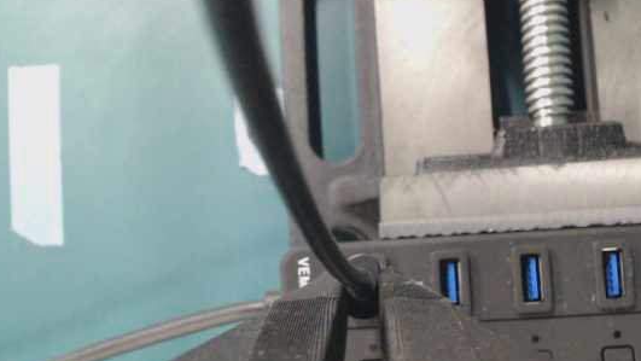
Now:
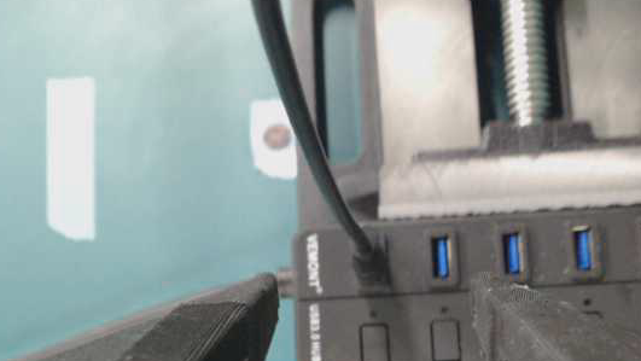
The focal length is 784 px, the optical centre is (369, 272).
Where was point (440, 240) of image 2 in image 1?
[449, 263]
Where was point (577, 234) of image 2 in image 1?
[607, 256]
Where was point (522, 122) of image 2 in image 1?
[542, 123]
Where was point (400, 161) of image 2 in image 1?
[403, 165]
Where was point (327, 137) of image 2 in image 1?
[321, 130]
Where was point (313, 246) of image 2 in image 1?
[304, 270]
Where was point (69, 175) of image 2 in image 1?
[33, 175]
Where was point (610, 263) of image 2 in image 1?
out of view
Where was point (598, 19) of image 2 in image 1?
[628, 1]
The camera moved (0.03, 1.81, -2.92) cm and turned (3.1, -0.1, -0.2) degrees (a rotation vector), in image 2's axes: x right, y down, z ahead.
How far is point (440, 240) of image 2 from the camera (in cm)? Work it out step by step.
In image 1: (449, 263)
Lens distortion: small
Corrected for the turn = (449, 263) rotated by (-3.1, 0.1, 0.2) degrees = (450, 306)
Shift in y = 306 - 240 = 66 px
Pixels from centre = 306 - 272 = 34 px
Depth = (focal length * move down - pixels from centre * move ahead) / shift = (784 * 1.81 - 34 * (-2.92)) / 66 = (1419.04 - (-99.28)) / 66 = 1518.32 / 66 = 23.0 cm
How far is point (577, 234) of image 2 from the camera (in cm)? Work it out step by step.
In image 1: (607, 256)
Lens distortion: small
Corrected for the turn = (607, 256) rotated by (-3.1, 0.1, 0.2) degrees = (609, 299)
Shift in y = 299 - 234 = 65 px
Pixels from centre = 299 - 272 = 27 px
Depth = (focal length * move down - pixels from centre * move ahead) / shift = (784 * 1.81 - 27 * (-2.92)) / 65 = (1419.04 - (-78.84)) / 65 = 1497.88 / 65 = 23.0 cm
